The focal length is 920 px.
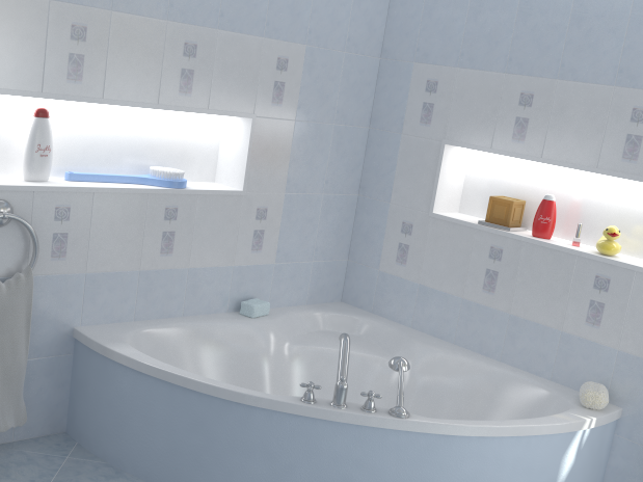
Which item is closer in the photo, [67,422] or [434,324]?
[67,422]

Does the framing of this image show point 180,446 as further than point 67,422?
No

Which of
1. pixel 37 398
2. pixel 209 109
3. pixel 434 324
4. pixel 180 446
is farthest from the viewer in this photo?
pixel 434 324

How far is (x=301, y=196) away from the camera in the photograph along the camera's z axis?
14.2ft

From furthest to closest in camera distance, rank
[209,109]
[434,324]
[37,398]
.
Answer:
[434,324], [209,109], [37,398]

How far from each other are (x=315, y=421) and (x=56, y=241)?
1.20 meters

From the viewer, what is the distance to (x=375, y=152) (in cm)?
452

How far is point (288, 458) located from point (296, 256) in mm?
1396

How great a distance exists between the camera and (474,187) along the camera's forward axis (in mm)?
4357

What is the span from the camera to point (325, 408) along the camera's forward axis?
10.3 ft

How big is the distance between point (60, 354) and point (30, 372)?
0.14 metres

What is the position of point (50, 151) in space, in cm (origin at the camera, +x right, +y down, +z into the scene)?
(-102, -34, 345)

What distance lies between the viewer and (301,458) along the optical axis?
3172 mm

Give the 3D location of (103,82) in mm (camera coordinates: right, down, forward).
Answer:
(-817, -592, 3443)

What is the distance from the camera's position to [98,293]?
363cm

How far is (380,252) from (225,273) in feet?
2.73

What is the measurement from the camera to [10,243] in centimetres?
332

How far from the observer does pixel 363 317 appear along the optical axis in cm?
447

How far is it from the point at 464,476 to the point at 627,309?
976 millimetres

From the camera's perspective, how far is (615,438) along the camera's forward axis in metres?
3.68

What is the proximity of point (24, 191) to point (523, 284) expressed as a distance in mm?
2073

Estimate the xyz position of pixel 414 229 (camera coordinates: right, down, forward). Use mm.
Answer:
(438, -55, 4361)

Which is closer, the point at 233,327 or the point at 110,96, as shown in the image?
the point at 110,96
